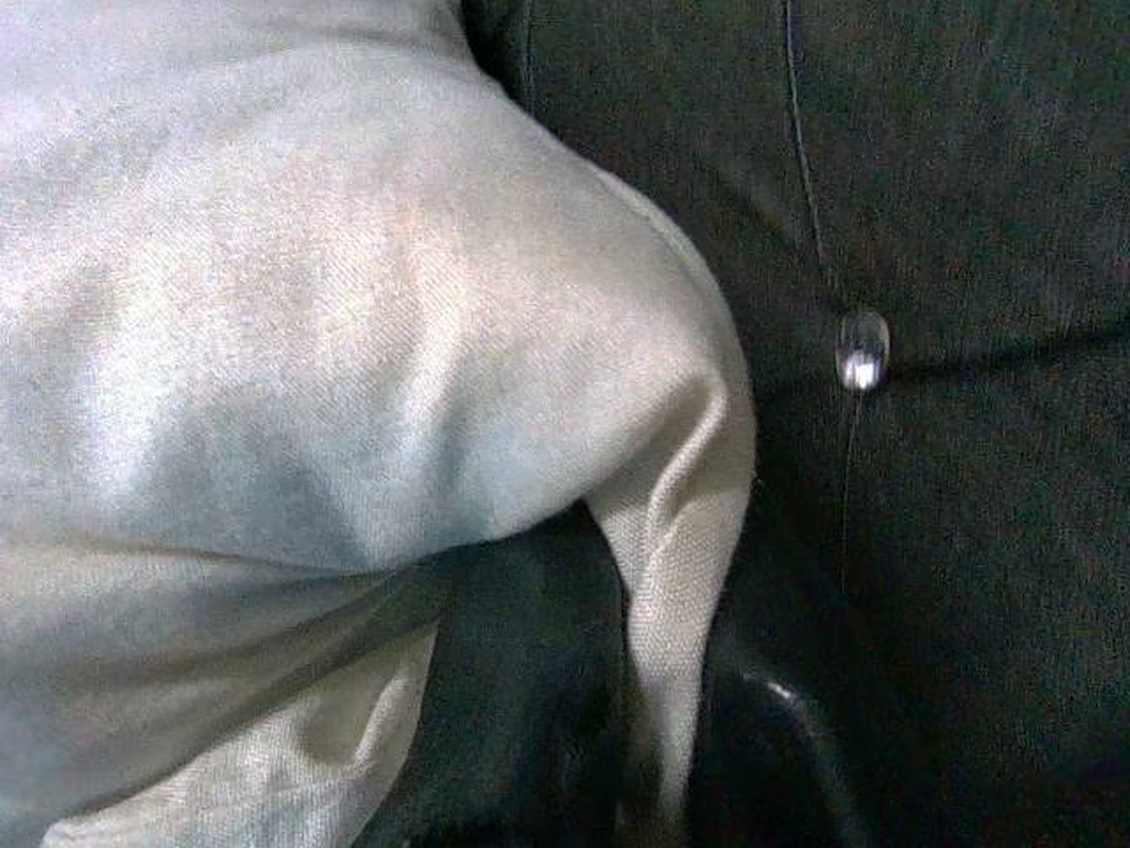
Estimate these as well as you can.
the shiny button overall length (millimetres)	19
the pillow at (x=336, y=327) to the shiny button at (x=866, y=334) dist (millimetres)	134
nearer the camera, the shiny button or the pillow	pillow
